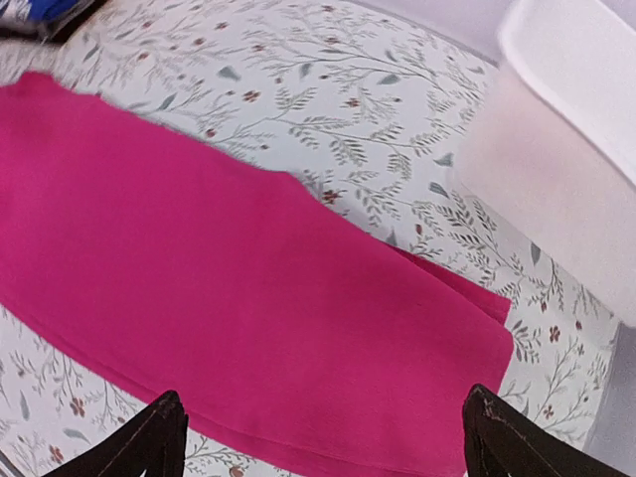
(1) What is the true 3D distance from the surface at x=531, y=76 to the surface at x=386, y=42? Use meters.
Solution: 0.257 meters
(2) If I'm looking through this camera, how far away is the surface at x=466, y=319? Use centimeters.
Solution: 25.1 centimeters
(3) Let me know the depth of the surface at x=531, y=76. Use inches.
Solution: 6.8 inches
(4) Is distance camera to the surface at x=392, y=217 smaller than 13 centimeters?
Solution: no
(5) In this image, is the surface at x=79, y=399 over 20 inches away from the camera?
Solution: no
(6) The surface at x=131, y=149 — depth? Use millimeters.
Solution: 295 millimeters
